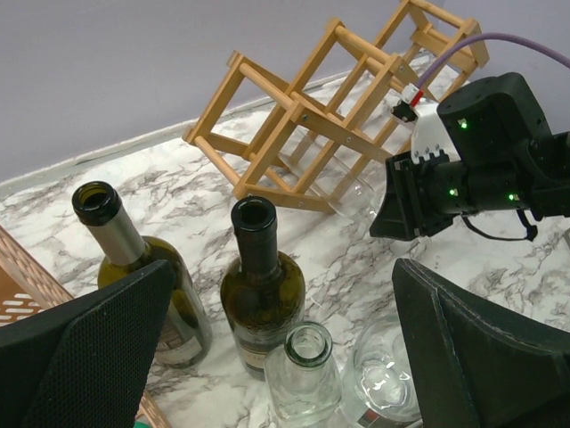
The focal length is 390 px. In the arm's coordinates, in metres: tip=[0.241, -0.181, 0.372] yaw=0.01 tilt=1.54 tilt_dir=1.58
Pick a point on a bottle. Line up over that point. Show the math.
Bottle: pixel (262, 290)
Where the gripper would land: (280, 372)
Offset right in the picture ≈ -0.015 m
Offset up in the picture ≈ 0.066 m
Picture right, in the arm's axes = (cos(yaw), sin(yaw)) = (cos(0.01), sin(0.01)) = (1.000, 0.010)
Picture up, in the arm's axes = (-sin(yaw), cos(yaw)) = (-0.010, 1.000)
Move = offset right × picture right + offset up × picture up = -0.015 × (1.000, 0.010) + 0.066 × (-0.010, 1.000) = (-0.016, 0.066) m
New position = tip + move = (0.241, -0.181) + (-0.016, 0.066) = (0.225, -0.115) m
Distance to move = √((-0.016)² + 0.066²) = 0.068 m
Lined up already (within 0.02 m)? 0.068 ≥ 0.02, so no
